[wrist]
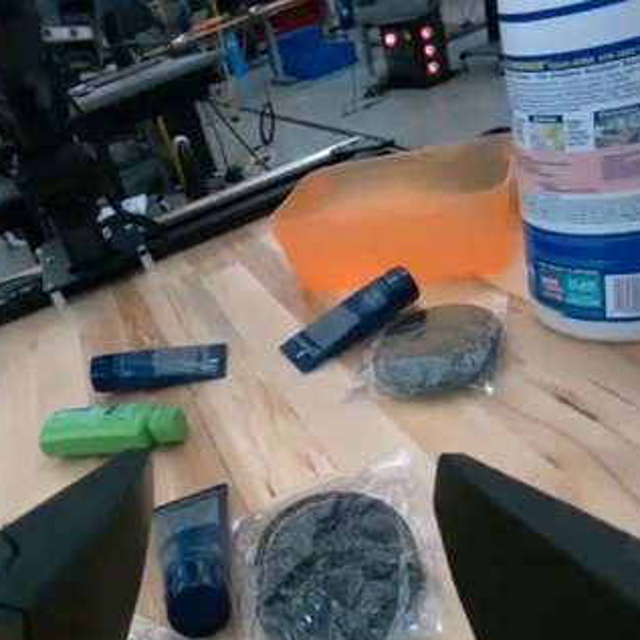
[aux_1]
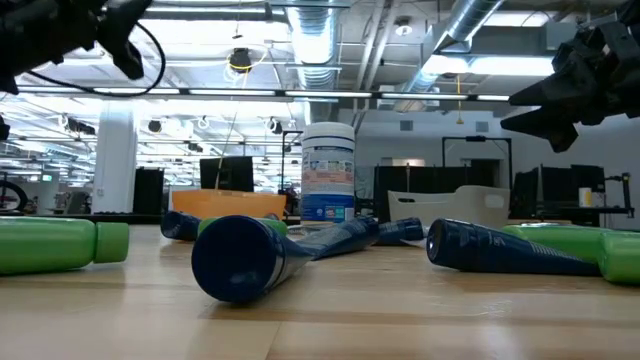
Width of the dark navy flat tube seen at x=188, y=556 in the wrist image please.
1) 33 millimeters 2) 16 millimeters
1) 33 millimeters
